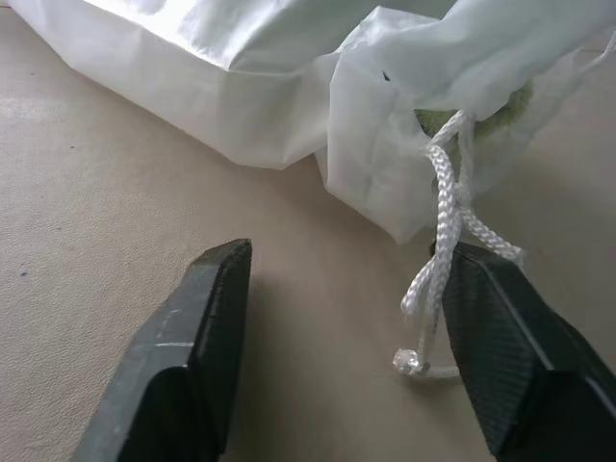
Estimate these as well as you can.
* **point <343, 384> compared to point <403, 244>, nearer:** Point <343, 384>
* **camera range to point <15, 237>:** 9.7 cm
* **point <410, 52> camera distance:** 8.6 cm
* **camera range to point <362, 197>:** 10.8 cm
* **point <290, 422> / point <410, 52> distance:** 8.7 cm
* **camera-to-point <290, 422> distance:** 8.4 cm
